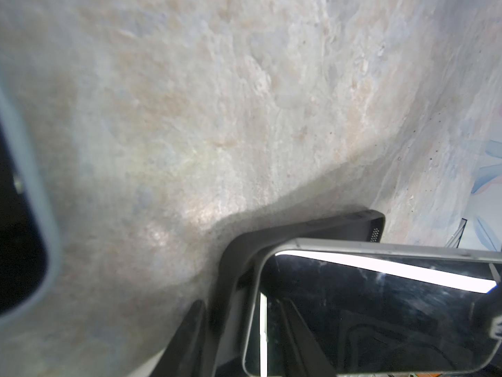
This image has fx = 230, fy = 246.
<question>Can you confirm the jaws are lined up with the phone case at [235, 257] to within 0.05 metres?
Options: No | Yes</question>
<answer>Yes</answer>
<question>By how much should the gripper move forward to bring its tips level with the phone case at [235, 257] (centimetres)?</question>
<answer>0.6 centimetres</answer>
